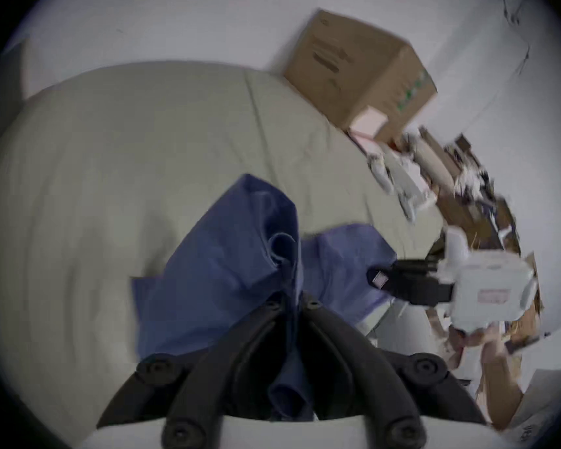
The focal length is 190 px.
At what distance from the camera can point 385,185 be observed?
1.889 ft

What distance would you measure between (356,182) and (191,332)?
0.520 meters

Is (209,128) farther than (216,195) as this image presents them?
Yes

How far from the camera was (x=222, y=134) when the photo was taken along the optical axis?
0.378 m

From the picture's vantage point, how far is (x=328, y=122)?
689 mm

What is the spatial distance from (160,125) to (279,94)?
53.1 centimetres

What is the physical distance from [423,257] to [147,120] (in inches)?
33.42

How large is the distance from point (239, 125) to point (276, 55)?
773 mm

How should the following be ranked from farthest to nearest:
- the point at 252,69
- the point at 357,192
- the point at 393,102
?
the point at 252,69 > the point at 393,102 > the point at 357,192

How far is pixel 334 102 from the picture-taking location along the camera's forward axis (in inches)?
26.28

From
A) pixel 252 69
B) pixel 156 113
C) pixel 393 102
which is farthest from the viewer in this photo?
pixel 252 69

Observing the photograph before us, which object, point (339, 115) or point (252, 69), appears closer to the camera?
point (339, 115)

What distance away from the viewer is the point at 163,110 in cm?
34.7

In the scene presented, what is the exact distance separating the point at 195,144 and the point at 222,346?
1.221 feet

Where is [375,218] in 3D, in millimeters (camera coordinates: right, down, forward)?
(251, -15, 451)

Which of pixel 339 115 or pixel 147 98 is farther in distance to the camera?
pixel 339 115

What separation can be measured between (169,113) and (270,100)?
374 millimetres

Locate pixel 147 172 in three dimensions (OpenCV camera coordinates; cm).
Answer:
(-22.9, -8.5, 25.9)

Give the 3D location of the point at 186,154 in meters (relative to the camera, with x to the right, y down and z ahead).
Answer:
(-0.182, -0.132, 0.311)

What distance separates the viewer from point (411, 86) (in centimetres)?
53.7

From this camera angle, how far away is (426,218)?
0.638 metres

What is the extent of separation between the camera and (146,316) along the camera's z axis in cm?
16.2

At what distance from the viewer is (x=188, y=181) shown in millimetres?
285
